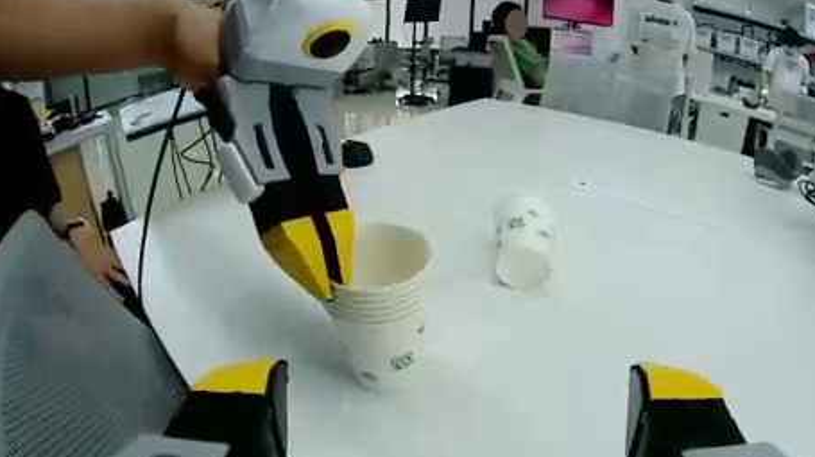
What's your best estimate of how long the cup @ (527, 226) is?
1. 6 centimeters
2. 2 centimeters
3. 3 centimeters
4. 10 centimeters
4
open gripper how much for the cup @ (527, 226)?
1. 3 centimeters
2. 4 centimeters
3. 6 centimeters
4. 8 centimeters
3
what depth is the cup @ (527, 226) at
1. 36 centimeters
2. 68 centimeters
1
